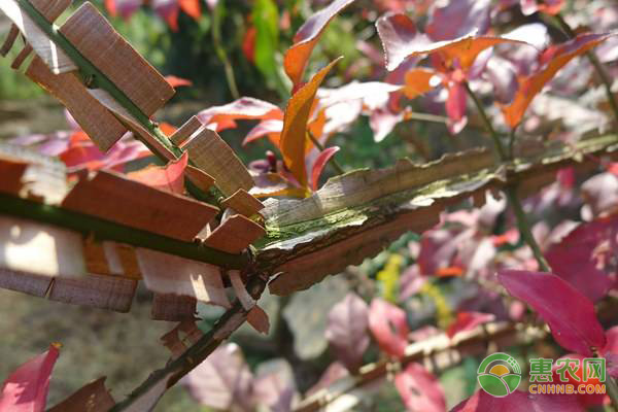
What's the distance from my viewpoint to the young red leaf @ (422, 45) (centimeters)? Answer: 17.7 cm
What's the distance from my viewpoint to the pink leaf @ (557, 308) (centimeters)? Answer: 16.9 cm
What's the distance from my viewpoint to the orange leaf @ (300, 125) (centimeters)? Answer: 16.6 cm
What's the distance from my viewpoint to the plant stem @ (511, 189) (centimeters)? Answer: 21.9 cm
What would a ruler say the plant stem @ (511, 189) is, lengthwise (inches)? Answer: 2.1 in
